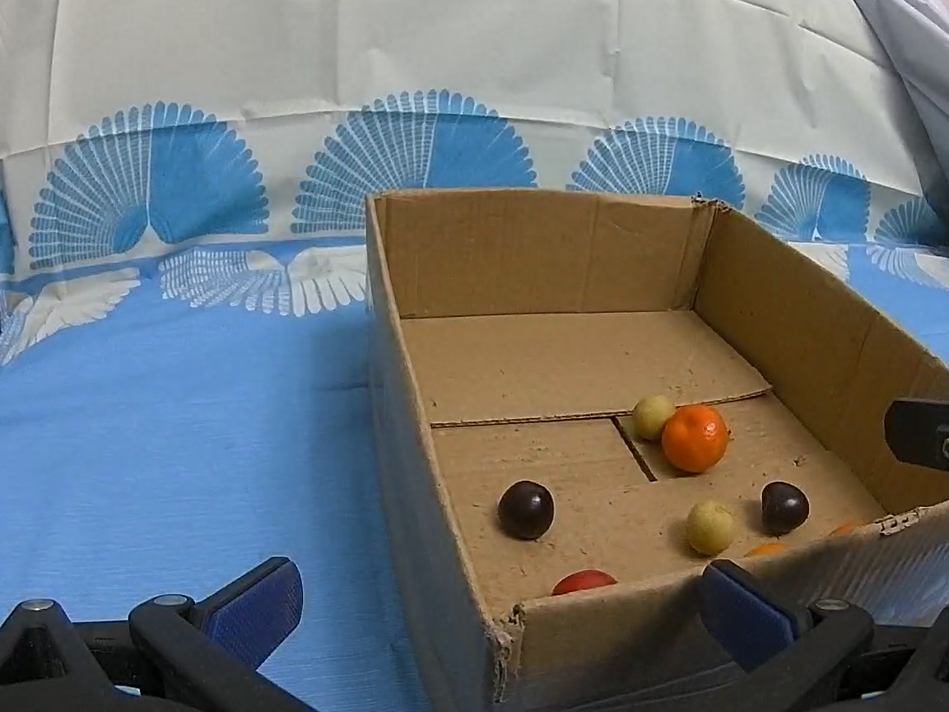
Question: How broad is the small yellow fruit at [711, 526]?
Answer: About 2.6 centimeters

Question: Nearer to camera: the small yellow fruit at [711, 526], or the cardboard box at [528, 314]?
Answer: The small yellow fruit

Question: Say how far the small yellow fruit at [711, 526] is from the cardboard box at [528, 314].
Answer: About 26.0 centimeters

